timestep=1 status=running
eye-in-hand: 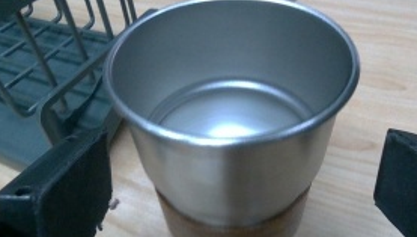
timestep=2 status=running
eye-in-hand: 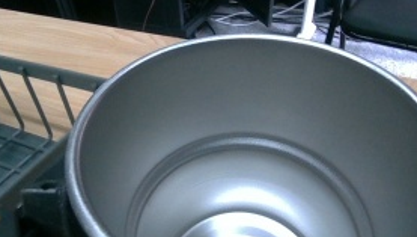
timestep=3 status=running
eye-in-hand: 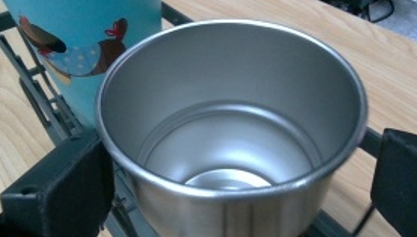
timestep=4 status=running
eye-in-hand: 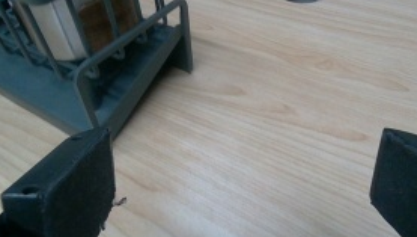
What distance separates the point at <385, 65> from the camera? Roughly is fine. 242 millimeters
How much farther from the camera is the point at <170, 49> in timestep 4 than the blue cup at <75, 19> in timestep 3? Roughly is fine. 84 millimeters
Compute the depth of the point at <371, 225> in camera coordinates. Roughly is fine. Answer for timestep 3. 200 millimeters
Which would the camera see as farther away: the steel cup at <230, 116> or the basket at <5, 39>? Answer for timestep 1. The basket
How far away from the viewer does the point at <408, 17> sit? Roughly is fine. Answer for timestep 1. 271 millimeters
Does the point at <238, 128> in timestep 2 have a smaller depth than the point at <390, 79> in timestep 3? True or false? True
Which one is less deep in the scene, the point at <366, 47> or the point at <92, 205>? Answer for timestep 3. The point at <92, 205>
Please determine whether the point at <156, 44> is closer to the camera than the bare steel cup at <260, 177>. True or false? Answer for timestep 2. False
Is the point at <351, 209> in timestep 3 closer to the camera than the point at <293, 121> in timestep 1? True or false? False
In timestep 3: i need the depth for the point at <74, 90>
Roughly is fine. 171 millimeters
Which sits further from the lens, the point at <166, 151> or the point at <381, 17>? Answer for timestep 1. The point at <381, 17>
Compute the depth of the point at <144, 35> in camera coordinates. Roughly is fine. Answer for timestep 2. 461 millimeters
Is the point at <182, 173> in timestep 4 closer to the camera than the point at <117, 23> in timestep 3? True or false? False
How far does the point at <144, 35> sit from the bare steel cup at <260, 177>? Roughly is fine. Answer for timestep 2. 380 millimeters
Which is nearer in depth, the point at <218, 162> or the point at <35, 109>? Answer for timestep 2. The point at <218, 162>
